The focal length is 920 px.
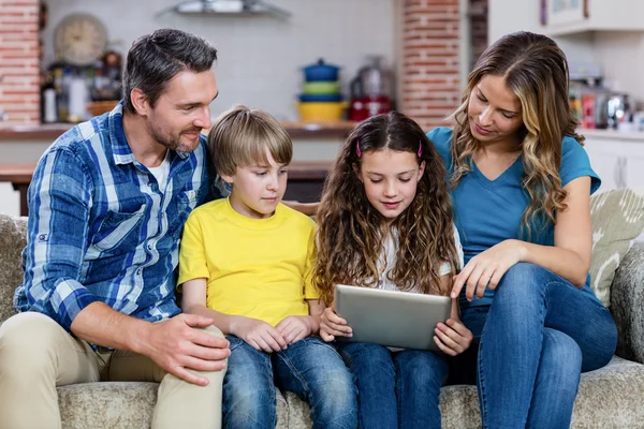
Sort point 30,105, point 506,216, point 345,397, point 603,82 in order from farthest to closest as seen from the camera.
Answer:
point 30,105 > point 603,82 > point 506,216 > point 345,397

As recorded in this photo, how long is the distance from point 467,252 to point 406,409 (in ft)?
1.53

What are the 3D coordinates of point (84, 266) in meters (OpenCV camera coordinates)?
(-0.50, 0.11, 1.93)

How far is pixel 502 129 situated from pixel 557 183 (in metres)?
0.17

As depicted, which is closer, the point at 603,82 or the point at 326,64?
the point at 603,82

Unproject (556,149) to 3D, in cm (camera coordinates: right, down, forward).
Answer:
(53, -15, 206)

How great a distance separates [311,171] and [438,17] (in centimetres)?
389

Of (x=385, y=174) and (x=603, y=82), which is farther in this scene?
(x=603, y=82)

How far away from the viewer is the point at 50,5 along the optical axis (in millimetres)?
7508

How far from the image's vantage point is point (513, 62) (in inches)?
80.2

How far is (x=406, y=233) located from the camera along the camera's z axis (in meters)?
2.04

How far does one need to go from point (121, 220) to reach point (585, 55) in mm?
4691

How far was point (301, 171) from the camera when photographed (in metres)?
3.56

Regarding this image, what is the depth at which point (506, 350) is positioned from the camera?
174cm

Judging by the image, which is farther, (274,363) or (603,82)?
(603,82)

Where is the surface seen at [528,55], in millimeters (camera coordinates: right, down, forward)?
(458, -354, 2039)

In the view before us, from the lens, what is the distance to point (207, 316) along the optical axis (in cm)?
196

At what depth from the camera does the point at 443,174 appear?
6.86 feet

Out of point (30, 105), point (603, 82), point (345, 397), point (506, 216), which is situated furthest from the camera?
point (30, 105)

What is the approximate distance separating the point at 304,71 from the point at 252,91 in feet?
1.72

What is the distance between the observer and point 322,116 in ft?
24.7

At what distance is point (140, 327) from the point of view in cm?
172

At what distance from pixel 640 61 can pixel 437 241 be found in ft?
12.4
